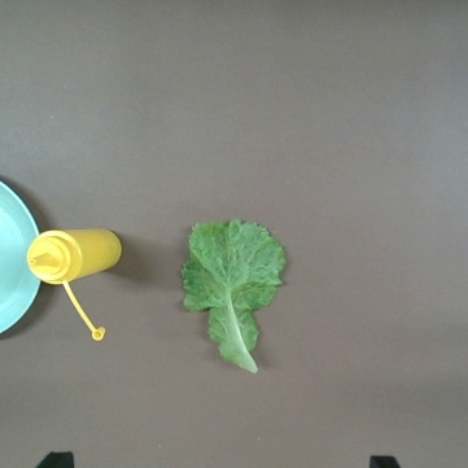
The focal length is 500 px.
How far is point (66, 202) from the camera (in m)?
0.570
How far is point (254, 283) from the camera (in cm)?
56.5
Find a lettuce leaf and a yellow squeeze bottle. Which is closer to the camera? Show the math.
Lettuce leaf: at (232, 270), depth ≈ 56.2 cm
Yellow squeeze bottle: at (62, 257), depth ≈ 42.7 cm
Compare the depths: 42.7 < 56.2
Closer to the camera: yellow squeeze bottle
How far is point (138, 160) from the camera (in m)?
0.563
